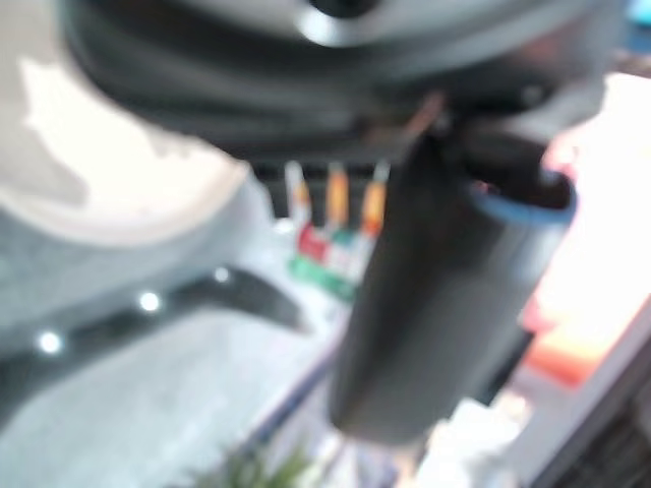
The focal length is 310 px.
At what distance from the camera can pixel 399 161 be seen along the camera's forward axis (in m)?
0.062

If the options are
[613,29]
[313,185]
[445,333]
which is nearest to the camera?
[613,29]

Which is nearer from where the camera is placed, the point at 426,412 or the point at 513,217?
the point at 513,217

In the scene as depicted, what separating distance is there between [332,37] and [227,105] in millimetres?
20

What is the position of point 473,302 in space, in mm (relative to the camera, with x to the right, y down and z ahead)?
(22, 8, 52)

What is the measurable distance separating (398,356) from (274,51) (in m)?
0.058

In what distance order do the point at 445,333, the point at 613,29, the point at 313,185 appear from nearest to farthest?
the point at 613,29 < the point at 445,333 < the point at 313,185

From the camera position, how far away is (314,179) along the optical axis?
0.153 metres

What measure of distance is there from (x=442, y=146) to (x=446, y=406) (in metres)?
0.060

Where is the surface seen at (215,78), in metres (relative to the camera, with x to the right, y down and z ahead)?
(-0.017, -0.025, 0.043)

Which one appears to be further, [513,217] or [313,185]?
[313,185]

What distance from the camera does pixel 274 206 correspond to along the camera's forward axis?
16.6cm

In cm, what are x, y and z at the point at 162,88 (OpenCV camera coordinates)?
(-2.7, -2.5, 4.6)

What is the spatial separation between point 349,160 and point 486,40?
0.034 m

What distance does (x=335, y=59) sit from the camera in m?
0.039

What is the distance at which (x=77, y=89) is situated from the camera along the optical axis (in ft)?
0.445

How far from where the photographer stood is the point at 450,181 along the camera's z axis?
0.154 ft

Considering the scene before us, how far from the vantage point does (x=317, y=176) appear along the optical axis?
0.153 meters

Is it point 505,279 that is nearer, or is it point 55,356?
point 505,279

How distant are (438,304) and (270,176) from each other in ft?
0.362

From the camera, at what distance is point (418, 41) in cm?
3.7

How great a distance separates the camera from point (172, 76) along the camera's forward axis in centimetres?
4.4

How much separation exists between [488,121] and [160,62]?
4.8cm
